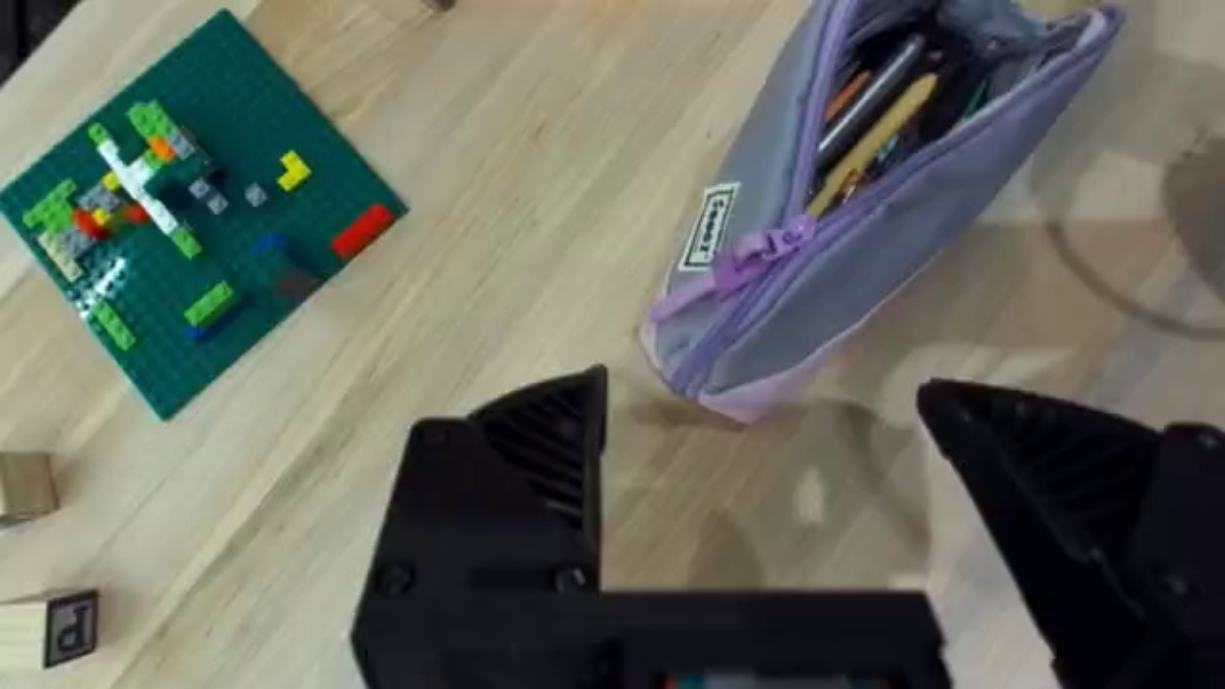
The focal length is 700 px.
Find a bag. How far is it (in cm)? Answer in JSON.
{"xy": [785, 276], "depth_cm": 24.9}
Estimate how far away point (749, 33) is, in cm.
36.6
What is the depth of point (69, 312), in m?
0.36
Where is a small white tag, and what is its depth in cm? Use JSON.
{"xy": [709, 230], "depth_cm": 29.2}
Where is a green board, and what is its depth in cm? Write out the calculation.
Pixel: (226, 96)
Edge pixels: (77, 312), (313, 106)
Apparent size = sqrt((313 - 77)**2 + (312 - 106)**2) = 313 px
Real size ~ 15.9 cm
Distance from the camera = focal length * real size / apparent size = 700 * 15.9 / 313 = 35.6 cm
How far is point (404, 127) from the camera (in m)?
0.37
